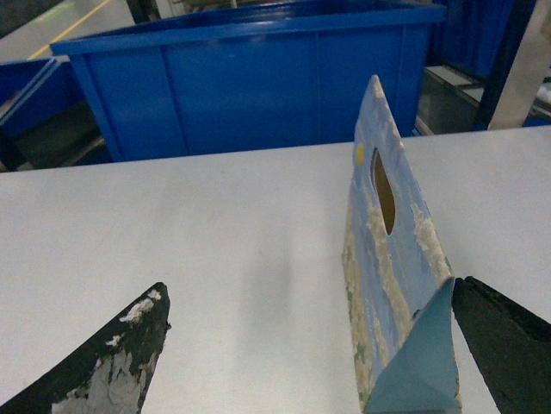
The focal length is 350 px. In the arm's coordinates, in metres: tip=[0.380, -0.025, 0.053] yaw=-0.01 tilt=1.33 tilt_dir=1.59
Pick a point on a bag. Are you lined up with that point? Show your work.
Bag: pixel (392, 260)
Going straight down, the gripper lands: below the image
Error right in the image ~ 0.035 m
Error up in the image ~ 0.032 m
Image right, in the arm's axes = (cos(yaw), sin(yaw)) = (cos(-0.01), sin(-0.01)) = (1.000, -0.010)
Image up, in the arm's axes = (-sin(yaw), cos(yaw)) = (0.010, 1.000)
Move = error right * image right + error up * image up = 0.035 * (1.000, -0.010) + 0.032 * (0.010, 1.000) = (0.035, 0.032) m
Target = tip + move = (0.380, -0.025) + (0.035, 0.032) = (0.415, 0.007) m
Distance to move = sqrt(0.035**2 + 0.032**2) = 0.047 m
Lined up (within 0.02 m)? 0.047 >= 0.02, so no
